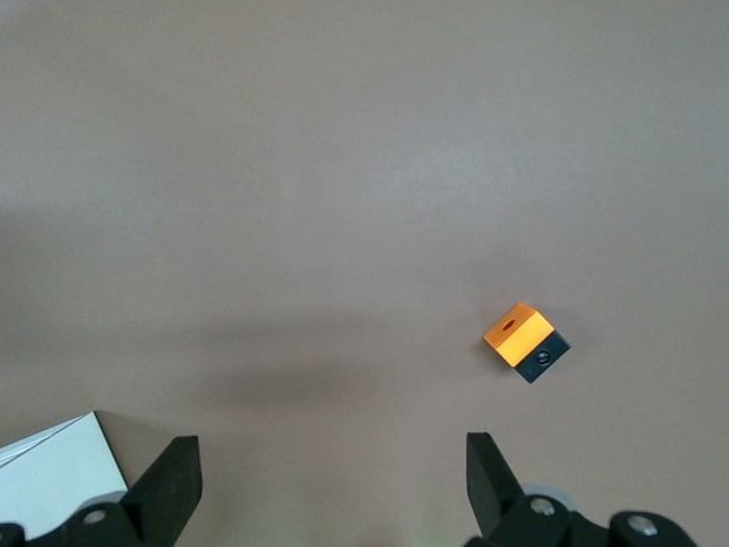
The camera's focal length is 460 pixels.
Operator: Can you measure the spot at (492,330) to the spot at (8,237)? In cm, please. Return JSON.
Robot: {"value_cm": 71.3}
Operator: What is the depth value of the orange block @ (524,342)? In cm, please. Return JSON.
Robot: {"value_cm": 57.0}
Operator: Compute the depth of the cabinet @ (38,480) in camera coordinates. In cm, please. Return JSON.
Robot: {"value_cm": 53.4}
